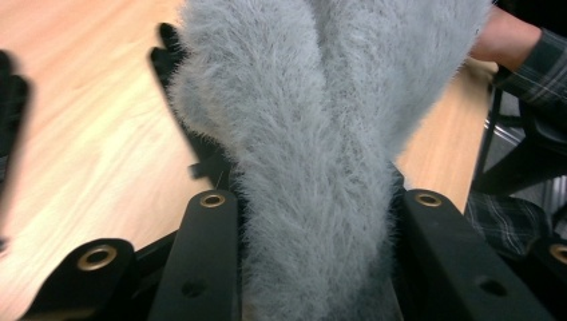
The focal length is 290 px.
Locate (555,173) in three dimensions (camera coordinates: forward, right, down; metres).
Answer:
(0.429, 0.405, 0.019)

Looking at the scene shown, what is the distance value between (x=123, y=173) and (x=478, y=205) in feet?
1.565

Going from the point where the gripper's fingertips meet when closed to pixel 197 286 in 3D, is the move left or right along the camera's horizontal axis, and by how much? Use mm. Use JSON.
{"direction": "left", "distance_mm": 25}

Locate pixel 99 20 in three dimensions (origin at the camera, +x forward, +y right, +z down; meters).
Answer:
(0.317, -0.203, -0.154)

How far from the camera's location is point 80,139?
0.880ft

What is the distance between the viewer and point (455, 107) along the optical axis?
38.1 centimetres

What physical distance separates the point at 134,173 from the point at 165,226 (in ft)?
0.192

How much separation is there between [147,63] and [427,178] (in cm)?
33.6

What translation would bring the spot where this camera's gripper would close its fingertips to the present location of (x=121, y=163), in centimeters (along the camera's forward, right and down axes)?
(15.6, -16.1, 0.1)

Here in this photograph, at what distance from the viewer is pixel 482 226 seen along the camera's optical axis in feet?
1.363

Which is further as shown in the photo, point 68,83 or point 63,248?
point 68,83

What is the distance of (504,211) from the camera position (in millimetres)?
437

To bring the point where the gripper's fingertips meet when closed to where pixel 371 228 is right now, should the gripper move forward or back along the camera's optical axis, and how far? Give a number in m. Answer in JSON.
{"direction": "back", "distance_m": 0.037}

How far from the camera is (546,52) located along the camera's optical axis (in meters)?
0.337

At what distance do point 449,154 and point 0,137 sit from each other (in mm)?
453

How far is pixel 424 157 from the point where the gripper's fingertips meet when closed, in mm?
278

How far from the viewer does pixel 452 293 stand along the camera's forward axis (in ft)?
0.163

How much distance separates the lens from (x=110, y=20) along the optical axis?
0.320 m

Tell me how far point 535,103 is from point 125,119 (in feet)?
1.596

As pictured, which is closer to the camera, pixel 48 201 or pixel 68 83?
pixel 48 201

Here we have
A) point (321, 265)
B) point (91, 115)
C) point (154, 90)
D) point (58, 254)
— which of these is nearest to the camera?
point (321, 265)

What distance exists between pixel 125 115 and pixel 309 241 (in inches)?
10.84

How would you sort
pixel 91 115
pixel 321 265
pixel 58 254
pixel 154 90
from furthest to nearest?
pixel 154 90
pixel 91 115
pixel 58 254
pixel 321 265

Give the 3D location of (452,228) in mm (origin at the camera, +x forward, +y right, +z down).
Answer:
(66, 38, 15)

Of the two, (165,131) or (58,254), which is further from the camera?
(165,131)

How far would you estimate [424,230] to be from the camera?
0.213 feet

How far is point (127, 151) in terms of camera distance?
0.273 meters
